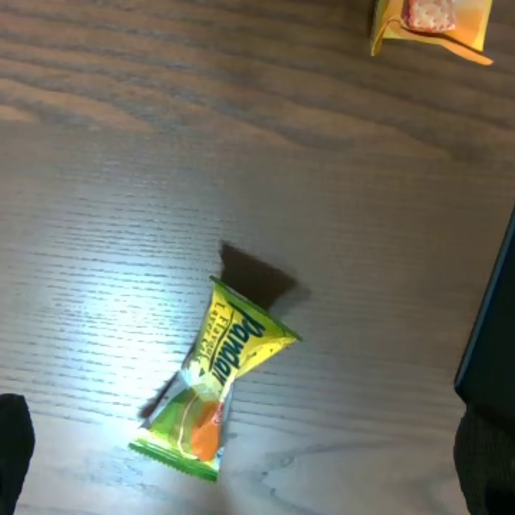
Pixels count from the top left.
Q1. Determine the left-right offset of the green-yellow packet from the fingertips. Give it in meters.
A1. 0.012 m left.

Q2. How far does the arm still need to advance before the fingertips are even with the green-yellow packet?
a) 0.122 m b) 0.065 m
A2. a

